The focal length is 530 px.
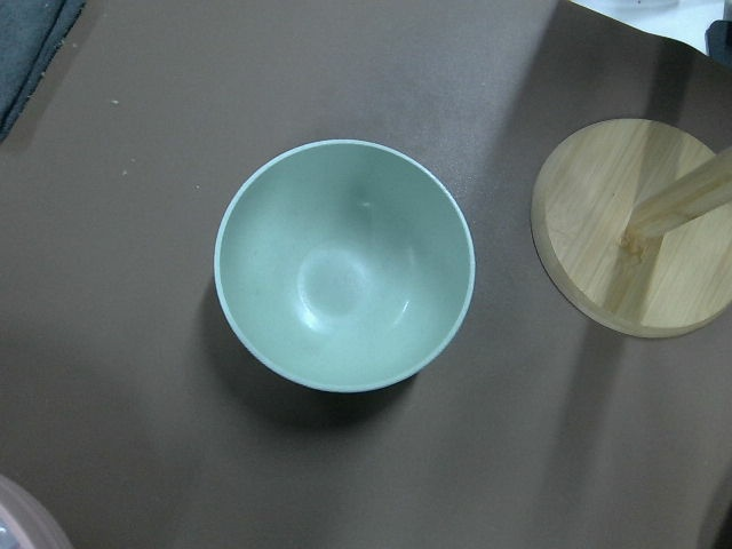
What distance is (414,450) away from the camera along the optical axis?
306 millimetres

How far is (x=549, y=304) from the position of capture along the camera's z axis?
33.5 centimetres

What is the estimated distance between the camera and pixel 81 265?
0.314m

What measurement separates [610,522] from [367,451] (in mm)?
147

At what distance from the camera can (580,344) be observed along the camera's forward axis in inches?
13.02

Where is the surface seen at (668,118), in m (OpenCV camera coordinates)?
(0.215, -0.111, 0.377)

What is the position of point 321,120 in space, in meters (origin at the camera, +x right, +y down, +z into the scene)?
(-0.030, -0.101, 0.352)

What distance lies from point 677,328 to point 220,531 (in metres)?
0.297

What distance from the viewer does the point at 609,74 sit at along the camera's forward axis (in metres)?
0.382

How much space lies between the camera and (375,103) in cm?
35.9

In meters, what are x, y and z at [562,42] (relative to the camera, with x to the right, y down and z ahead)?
(0.142, -0.168, 0.385)

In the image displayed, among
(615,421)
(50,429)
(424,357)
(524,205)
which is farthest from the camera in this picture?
(524,205)

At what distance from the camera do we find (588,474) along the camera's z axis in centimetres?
31.2

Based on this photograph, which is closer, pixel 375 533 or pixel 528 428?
pixel 375 533

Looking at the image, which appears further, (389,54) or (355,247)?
(389,54)

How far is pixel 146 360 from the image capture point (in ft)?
0.999

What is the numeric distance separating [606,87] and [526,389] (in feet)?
0.738

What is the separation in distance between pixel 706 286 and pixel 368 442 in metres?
0.235

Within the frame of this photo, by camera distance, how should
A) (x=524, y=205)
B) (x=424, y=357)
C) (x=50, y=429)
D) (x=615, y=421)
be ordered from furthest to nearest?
1. (x=524, y=205)
2. (x=615, y=421)
3. (x=50, y=429)
4. (x=424, y=357)

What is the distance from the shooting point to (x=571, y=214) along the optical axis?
1.117 feet

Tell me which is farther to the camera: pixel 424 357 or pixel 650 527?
pixel 650 527

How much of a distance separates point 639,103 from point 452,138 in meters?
0.143

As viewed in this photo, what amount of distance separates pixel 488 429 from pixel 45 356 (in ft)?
0.851
